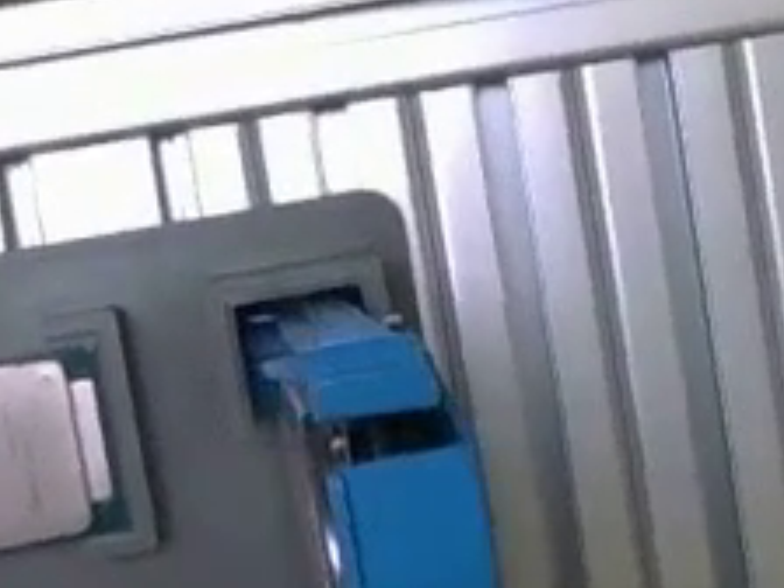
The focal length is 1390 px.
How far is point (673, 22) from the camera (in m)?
0.34
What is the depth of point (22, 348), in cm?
33.5
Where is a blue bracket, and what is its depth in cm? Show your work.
Position in the image: (344, 376)
Opposite edges: (318, 498), (467, 436)
Span in pixels = √((467 - 318)² + (498 - 436)²) = 161 px
Actual span ≈ 2.2 cm
Depth = focal length × actual span / span in pixels = 1390 × 2.2 / 161 = 19.0 cm
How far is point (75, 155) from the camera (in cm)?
34.2
